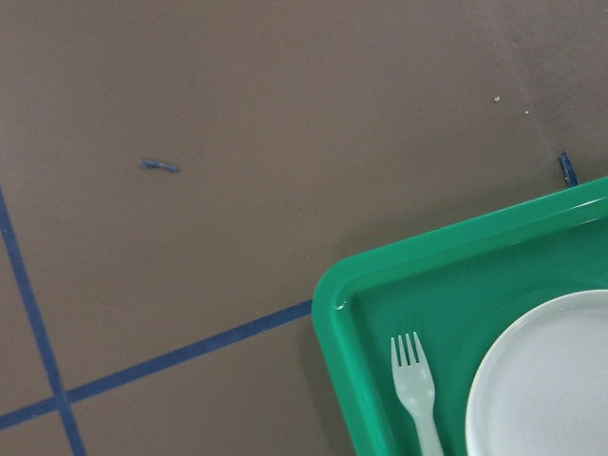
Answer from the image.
Relative to the camera, the spot at (7, 89) sits at a depth of 350 millimetres.
The spot at (195, 144) lies at roughly 335 millimetres from the camera.
The image puts the spot at (517, 94) at a depth of 320 millimetres.
The spot at (27, 328) has a depth from the camera of 332 millimetres.
In camera coordinates, the spot at (366, 160) has a depth of 324 millimetres.
The camera sees the spot at (160, 353) at a depth of 322 millimetres.
